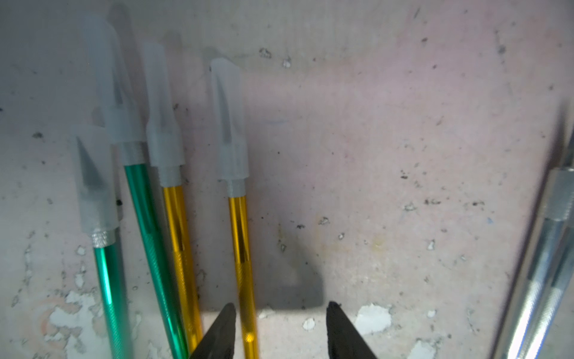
Query: the translucent whitish protective cap located at <226, 81> how wide
Use meters.
Result: It measures about 0.011 m.
Query: how far away is the translucent whitish protective cap located at <226, 81> from the camera in this shot
Use meters.
Result: Roughly 0.080 m from the viewpoint.
